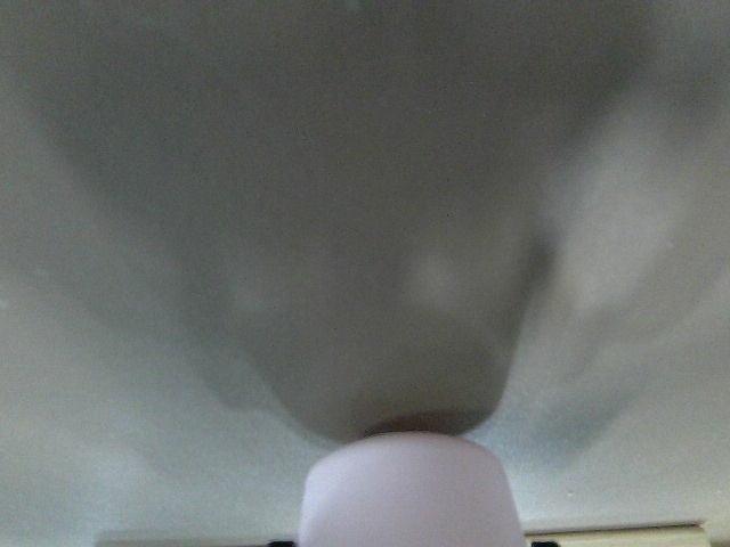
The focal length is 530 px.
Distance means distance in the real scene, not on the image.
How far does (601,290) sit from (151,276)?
0.295 feet

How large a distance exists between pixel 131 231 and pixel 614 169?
0.08 meters

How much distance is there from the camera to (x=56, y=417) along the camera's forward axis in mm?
151

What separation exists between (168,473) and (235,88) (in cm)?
16.4

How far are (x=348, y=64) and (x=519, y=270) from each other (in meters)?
0.05

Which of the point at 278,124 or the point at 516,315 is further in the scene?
the point at 516,315

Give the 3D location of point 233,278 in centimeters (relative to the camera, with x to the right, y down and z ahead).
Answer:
(-2.6, 0.1, 10.2)

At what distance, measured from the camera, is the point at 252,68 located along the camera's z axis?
6.9 centimetres

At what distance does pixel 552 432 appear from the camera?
6.60 inches

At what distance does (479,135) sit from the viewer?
7.7 centimetres

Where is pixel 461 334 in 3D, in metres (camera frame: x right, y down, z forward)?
(0.022, 0.014, 0.121)

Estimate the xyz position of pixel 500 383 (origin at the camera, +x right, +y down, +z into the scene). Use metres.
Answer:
(0.036, 0.030, 0.141)

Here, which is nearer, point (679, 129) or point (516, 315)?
point (679, 129)

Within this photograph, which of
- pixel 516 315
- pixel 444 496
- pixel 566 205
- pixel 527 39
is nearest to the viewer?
pixel 527 39

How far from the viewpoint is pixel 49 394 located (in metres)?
0.14

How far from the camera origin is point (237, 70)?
6.9cm

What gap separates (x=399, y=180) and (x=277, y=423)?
3.99 inches

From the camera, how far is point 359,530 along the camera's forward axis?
0.13 m

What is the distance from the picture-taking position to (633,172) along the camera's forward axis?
8.3 centimetres

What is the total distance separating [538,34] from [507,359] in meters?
0.08

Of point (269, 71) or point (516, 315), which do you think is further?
point (516, 315)

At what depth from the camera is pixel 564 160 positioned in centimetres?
8.0

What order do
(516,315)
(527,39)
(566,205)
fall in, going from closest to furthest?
(527,39) < (566,205) < (516,315)
